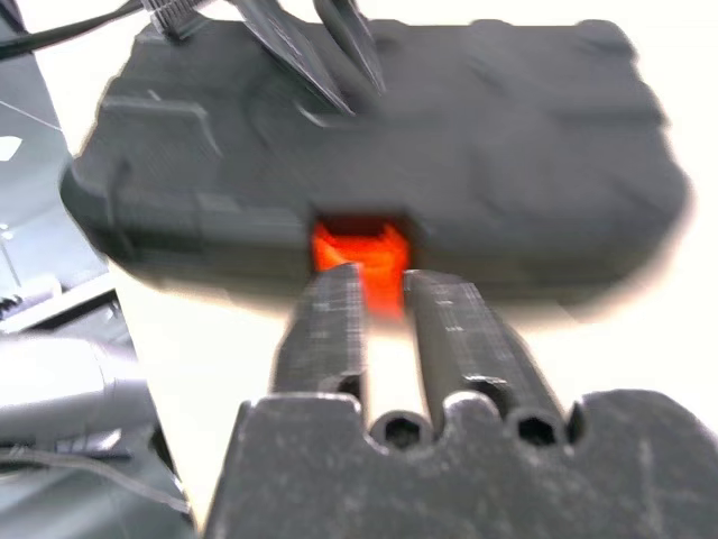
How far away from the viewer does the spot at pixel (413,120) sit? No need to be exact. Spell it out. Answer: Seventeen centimetres
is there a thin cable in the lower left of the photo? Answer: yes, a thin cable runs along the lower left.
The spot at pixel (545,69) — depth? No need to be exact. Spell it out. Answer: Eighteen centimetres
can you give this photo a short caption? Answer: a robot gripper reaches toward a chunky dark object on a bright, pale surface.
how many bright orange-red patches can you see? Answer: just one
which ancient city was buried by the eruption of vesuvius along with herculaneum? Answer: pompeii
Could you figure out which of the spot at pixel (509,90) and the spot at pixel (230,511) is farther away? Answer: The spot at pixel (509,90)
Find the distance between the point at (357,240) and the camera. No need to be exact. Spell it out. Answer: Fifteen centimetres
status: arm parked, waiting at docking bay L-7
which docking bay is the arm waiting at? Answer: bay L-7
